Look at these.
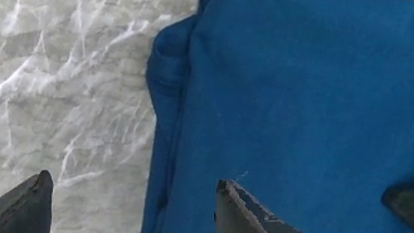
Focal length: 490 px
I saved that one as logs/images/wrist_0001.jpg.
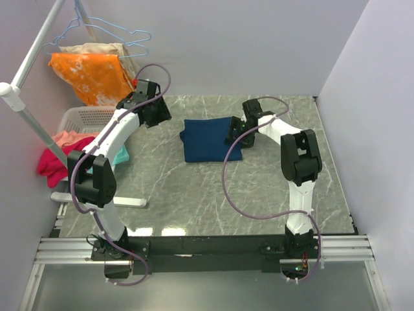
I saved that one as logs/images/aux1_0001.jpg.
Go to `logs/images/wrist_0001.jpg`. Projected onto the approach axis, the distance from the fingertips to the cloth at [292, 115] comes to 133mm.
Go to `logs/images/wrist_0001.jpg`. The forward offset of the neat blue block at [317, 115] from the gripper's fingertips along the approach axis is 137mm.
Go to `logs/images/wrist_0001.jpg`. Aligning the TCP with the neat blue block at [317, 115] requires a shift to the right.
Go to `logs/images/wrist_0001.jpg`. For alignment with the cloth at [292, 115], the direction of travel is right.
